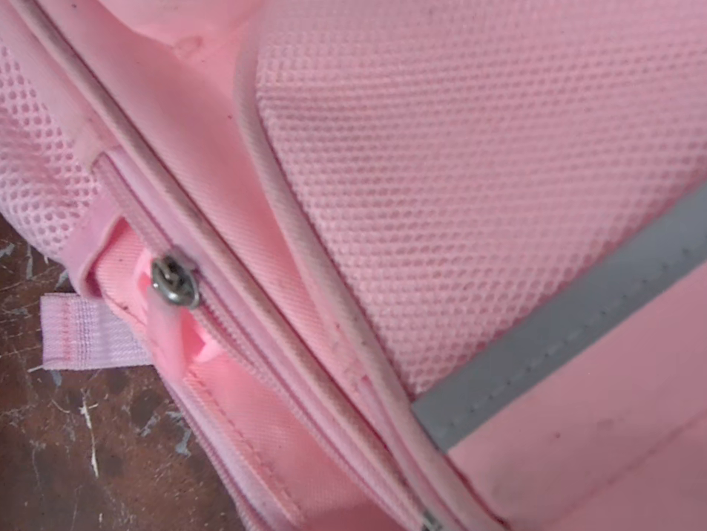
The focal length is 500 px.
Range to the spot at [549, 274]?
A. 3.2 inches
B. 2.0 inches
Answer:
A
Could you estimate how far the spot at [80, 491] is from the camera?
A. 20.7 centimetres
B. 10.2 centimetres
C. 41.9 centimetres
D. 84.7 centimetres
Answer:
A
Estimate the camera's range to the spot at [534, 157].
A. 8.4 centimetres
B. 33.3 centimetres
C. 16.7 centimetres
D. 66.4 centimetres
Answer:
A
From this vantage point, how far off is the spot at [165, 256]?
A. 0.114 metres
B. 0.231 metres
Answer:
A
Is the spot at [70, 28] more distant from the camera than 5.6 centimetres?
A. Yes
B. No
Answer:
A
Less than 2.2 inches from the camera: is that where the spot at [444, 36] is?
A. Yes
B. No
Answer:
B
